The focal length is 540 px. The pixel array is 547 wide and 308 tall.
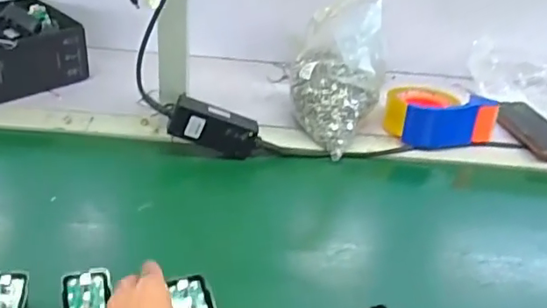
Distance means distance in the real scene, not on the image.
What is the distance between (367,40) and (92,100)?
423 mm

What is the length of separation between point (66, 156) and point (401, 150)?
516mm

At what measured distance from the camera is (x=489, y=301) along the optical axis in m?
1.045

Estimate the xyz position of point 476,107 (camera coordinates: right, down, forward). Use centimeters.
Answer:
(28.9, -6.6, 78.3)

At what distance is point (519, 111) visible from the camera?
3.133 feet

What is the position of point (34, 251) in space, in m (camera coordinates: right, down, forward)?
(-0.378, 0.154, 0.828)

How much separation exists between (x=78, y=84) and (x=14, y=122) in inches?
5.51

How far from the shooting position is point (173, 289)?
1.627 ft

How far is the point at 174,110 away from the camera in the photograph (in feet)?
2.257

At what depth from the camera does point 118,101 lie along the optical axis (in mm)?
815

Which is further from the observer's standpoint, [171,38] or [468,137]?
[468,137]

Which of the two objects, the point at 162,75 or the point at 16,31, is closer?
the point at 162,75

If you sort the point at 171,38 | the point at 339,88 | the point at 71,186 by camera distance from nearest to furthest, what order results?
the point at 171,38
the point at 339,88
the point at 71,186

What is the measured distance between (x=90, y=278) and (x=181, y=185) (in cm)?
39.8

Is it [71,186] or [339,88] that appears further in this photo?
[71,186]

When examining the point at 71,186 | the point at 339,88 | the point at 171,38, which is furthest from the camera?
the point at 71,186

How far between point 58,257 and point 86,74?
0.991ft

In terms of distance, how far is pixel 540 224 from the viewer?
894mm

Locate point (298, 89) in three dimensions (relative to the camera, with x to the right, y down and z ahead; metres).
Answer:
(0.035, -0.093, 0.768)

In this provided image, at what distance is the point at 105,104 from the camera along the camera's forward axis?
80.9 cm

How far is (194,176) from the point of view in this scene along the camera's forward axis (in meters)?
0.882

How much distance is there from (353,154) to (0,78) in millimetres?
528

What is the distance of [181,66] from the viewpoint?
0.699m
